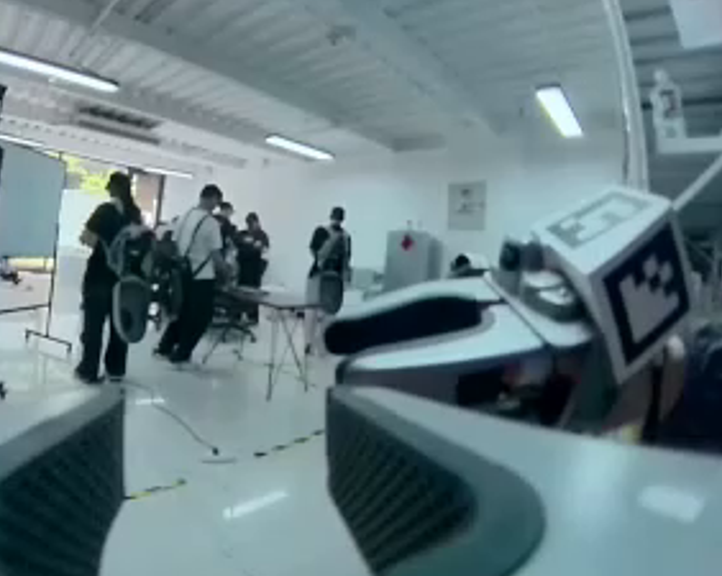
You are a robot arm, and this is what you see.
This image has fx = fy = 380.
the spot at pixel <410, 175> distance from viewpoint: 4.89 m.
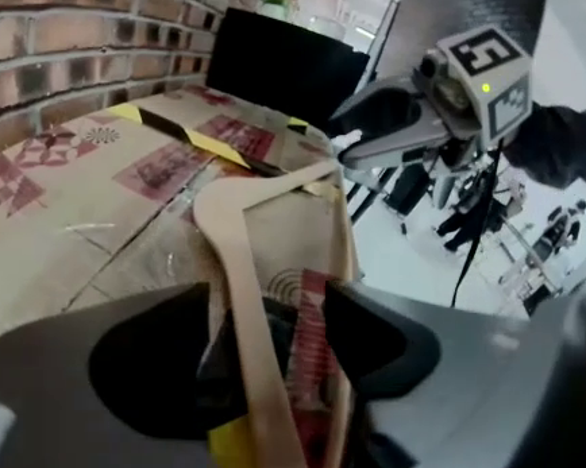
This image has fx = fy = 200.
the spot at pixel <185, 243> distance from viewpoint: 0.14 m.
